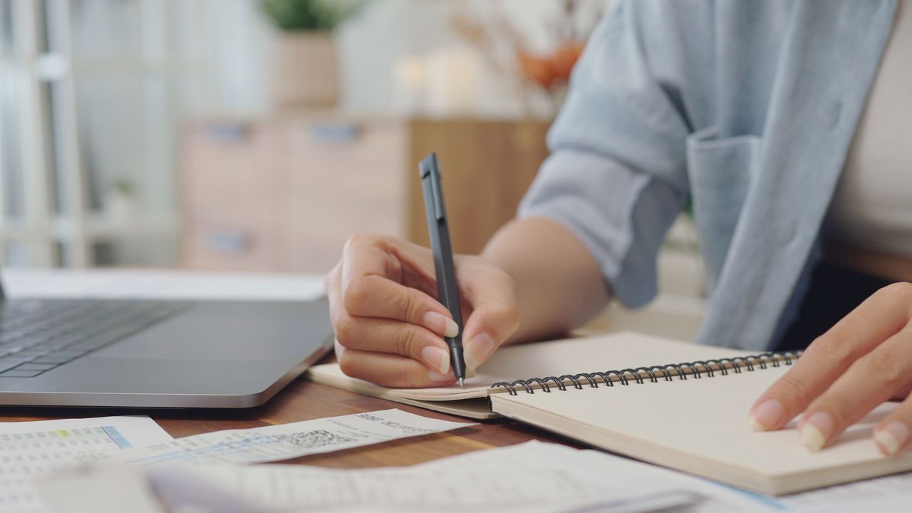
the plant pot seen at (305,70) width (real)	5 in
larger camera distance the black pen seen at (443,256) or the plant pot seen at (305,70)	The plant pot
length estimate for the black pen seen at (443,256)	5 in
